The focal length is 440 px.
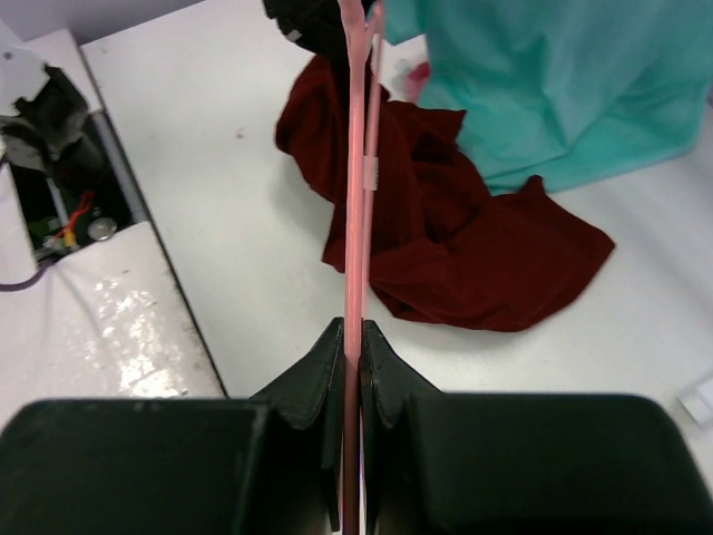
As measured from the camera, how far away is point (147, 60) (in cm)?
63.4

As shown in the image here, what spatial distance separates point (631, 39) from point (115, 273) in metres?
0.629

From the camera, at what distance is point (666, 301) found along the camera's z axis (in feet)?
1.505

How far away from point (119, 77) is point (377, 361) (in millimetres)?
686

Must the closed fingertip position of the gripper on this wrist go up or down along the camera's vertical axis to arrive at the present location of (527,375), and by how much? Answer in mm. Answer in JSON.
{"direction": "down", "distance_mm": 87}

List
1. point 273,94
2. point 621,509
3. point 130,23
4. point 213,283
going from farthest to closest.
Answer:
1. point 130,23
2. point 273,94
3. point 213,283
4. point 621,509

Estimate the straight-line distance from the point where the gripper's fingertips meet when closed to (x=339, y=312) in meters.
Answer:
0.316

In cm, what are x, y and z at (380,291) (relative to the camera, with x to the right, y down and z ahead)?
(2.8, 2.6, 44.5)

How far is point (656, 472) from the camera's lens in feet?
0.098

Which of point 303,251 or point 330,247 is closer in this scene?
point 330,247

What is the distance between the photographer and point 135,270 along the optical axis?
0.488m

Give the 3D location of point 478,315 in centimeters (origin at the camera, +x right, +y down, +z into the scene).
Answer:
(11.6, 4.6, 40.6)

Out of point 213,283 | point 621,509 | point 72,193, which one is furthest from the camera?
point 72,193

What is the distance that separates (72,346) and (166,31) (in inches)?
19.10

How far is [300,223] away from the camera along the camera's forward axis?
1.675 feet

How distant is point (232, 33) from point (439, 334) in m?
0.537

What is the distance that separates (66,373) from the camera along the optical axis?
44.0 cm

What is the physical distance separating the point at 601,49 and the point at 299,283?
0.418 meters

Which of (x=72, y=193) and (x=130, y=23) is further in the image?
(x=130, y=23)

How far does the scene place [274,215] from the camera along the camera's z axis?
0.516 meters

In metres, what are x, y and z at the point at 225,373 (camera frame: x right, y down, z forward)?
(-0.127, 0.108, 0.438)

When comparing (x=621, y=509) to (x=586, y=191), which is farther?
(x=586, y=191)

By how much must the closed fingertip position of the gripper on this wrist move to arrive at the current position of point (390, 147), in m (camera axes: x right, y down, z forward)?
(0.033, -0.125, 0.237)

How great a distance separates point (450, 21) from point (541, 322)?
329 millimetres

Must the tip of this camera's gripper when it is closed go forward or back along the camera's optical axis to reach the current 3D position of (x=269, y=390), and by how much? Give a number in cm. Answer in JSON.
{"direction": "back", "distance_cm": 6.4}

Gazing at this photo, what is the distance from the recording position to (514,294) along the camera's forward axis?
1.366 ft

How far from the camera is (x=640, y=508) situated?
2.8 centimetres
